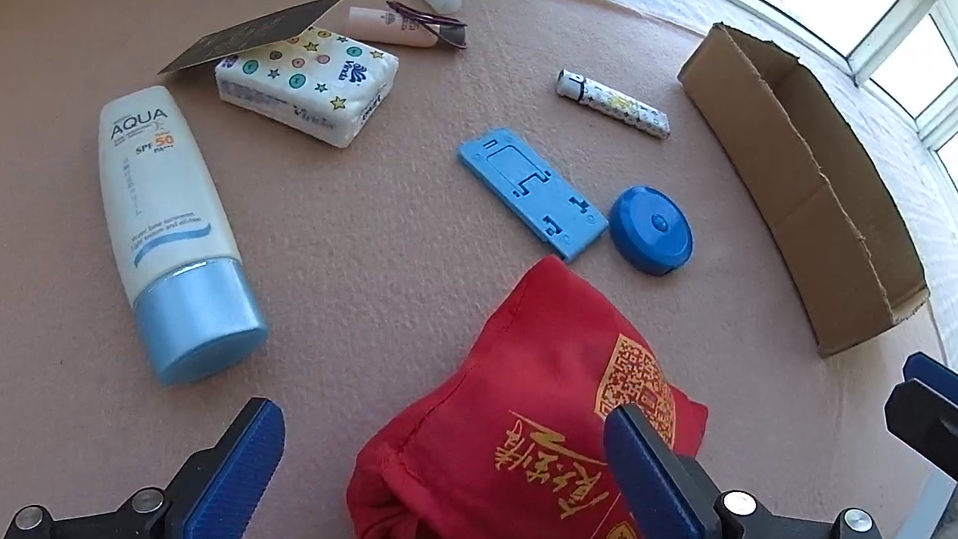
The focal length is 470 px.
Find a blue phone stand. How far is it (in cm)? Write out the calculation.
Pixel: (530, 191)
Edge pixels: (479, 136), (589, 245)
Size in the image = √((589 − 479)² + (245 − 136)²) = 155 px
Actual size ≈ 7.8 cm
Depth = focal length × actual size ÷ size in the image = 470 × 7.8 ÷ 155 = 23.7 cm
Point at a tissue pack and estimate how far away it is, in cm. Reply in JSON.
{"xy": [310, 85], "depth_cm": 19.0}
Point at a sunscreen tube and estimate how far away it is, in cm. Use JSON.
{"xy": [170, 221], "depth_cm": 14.5}
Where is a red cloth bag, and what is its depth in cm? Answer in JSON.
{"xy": [518, 456], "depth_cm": 12.4}
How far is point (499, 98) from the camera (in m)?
0.257
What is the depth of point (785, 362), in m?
0.228
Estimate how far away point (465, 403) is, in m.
0.133
